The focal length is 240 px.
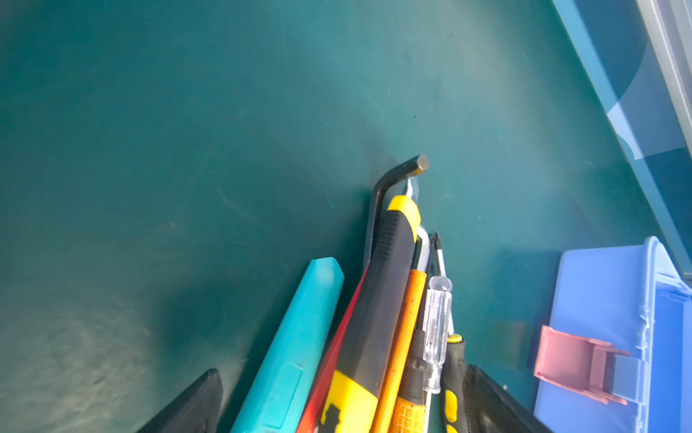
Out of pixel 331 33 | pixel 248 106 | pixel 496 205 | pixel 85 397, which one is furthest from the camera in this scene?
pixel 496 205

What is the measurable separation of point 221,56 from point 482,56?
0.763 ft

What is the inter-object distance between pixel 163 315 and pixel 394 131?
6.66 inches

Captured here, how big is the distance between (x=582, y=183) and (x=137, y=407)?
18.77 inches

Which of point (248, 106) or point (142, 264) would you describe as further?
point (248, 106)

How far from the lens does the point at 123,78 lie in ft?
0.345

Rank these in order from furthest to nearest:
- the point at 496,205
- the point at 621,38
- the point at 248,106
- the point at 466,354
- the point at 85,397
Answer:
the point at 621,38 > the point at 496,205 > the point at 466,354 > the point at 248,106 > the point at 85,397

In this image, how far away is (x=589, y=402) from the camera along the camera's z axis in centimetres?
20.3

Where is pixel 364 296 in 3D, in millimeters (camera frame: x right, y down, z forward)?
(12, 31, 126)

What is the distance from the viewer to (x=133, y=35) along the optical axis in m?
0.108

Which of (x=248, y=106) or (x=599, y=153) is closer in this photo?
(x=248, y=106)

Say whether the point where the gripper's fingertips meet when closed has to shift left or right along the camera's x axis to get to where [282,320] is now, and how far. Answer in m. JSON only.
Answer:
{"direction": "left", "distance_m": 0.031}

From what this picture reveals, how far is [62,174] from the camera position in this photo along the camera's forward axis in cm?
9.5

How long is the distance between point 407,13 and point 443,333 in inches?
8.73

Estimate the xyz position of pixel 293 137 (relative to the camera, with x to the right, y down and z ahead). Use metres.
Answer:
(-0.028, -0.051, 0.139)

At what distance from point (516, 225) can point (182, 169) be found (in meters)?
0.280

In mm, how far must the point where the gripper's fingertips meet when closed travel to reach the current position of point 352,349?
25

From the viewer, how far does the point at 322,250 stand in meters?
0.143

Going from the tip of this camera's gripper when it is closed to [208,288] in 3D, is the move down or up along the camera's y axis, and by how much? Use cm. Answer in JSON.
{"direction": "up", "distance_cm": 2.6}

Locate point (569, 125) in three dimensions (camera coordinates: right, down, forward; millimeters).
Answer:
(290, -128, 307)

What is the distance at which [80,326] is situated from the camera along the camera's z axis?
95mm

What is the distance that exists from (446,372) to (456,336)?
0.025m

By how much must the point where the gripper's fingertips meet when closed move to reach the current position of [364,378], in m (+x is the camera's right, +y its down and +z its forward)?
(0.012, 0.015, 0.022)

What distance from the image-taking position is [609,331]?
209mm

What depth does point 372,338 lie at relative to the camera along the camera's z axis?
0.395ft

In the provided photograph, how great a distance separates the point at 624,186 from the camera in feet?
1.288
